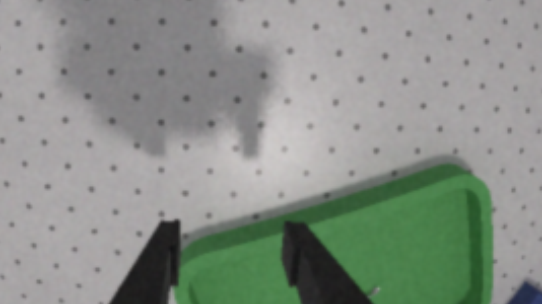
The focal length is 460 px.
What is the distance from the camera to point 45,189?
0.663ft

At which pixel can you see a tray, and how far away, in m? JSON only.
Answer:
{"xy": [384, 254], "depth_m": 0.232}

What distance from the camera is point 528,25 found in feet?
0.69

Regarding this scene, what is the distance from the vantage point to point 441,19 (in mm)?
204

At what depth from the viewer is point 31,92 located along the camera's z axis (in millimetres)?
188

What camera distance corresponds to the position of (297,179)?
0.22 metres

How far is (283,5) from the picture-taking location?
19.2 cm

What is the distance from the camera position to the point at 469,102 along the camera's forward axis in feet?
0.71

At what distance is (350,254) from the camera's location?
0.752 feet
